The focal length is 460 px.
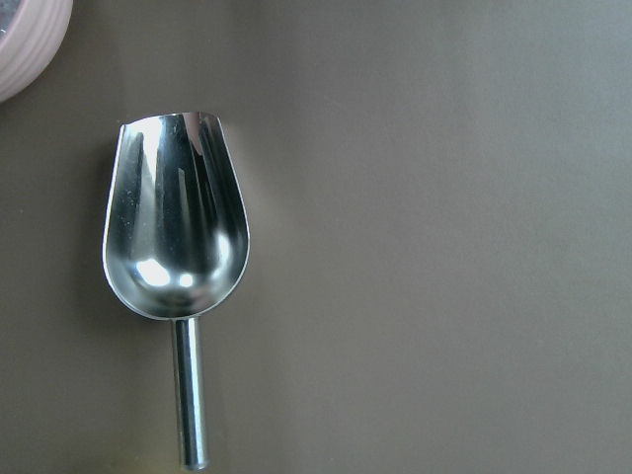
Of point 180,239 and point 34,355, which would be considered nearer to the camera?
point 180,239

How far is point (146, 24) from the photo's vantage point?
32.9 cm

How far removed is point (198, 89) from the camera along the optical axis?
12.98 inches

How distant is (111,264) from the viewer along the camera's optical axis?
0.30 meters

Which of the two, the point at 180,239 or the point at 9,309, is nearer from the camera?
the point at 180,239

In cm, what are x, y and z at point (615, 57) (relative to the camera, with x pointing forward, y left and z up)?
(32.0, -21.0, 12.5)

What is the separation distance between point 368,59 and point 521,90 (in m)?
0.11

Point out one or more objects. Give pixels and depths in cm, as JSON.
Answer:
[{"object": "metal scoop", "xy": [179, 227], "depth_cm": 31.4}]

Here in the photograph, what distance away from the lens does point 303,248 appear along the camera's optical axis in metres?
0.33

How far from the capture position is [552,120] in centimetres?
32.3

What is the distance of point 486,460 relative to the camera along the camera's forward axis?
332 millimetres

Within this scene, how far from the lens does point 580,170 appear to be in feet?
1.06

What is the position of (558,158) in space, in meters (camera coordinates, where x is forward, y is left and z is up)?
(0.324, -0.171, 0.055)

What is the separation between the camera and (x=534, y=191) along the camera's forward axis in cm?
32.5

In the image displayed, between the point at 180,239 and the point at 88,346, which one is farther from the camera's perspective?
the point at 88,346

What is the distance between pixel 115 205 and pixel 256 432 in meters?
0.19

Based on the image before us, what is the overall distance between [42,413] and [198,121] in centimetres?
24.7

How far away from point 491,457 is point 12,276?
37.7 cm
